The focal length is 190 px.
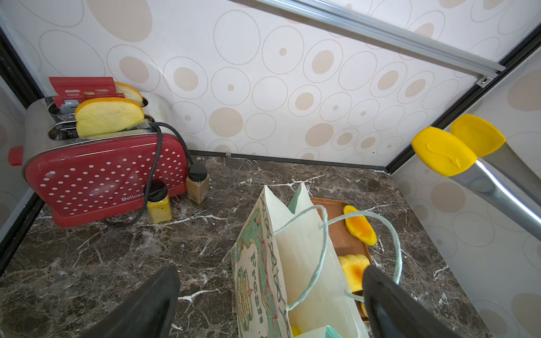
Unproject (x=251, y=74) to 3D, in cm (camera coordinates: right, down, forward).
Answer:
(-4.3, -23.0, 49.4)

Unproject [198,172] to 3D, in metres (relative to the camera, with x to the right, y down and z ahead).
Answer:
(-0.165, 0.009, 0.447)

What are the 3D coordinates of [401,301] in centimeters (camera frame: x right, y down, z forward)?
(5.0, 4.6, 7.0)

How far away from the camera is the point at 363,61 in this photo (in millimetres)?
511

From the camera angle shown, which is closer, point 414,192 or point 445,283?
point 445,283

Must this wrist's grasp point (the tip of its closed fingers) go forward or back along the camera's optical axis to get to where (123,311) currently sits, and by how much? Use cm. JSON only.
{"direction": "back", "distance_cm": 3.1}

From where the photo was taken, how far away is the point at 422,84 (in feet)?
1.936

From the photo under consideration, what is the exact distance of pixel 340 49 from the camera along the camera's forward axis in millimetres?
480

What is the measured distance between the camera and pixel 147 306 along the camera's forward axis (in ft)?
0.234

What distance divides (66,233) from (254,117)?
50.8 centimetres

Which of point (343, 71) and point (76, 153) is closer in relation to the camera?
point (76, 153)

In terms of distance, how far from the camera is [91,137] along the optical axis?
0.328 metres

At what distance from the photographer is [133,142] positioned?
34.5cm

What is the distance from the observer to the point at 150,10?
37.0 cm

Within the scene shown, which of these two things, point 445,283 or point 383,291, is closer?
point 383,291

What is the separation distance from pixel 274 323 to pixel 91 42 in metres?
0.580

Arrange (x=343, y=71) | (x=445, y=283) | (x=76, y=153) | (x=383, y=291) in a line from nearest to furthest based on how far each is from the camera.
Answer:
1. (x=383, y=291)
2. (x=76, y=153)
3. (x=343, y=71)
4. (x=445, y=283)

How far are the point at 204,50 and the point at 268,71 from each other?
158 mm

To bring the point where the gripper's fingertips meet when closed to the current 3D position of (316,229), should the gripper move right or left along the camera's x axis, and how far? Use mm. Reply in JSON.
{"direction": "right", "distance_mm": 64}

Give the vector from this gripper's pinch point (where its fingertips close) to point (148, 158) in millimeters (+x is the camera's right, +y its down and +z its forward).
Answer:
(-235, -70, 276)

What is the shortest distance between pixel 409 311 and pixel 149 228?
50.2 cm

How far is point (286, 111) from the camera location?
1.958 ft

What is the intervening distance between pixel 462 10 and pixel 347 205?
21.35 inches

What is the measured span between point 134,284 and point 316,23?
0.646 metres

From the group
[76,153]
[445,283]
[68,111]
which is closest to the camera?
[76,153]

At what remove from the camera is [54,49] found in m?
0.387

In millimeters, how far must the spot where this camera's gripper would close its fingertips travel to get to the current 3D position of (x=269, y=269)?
159
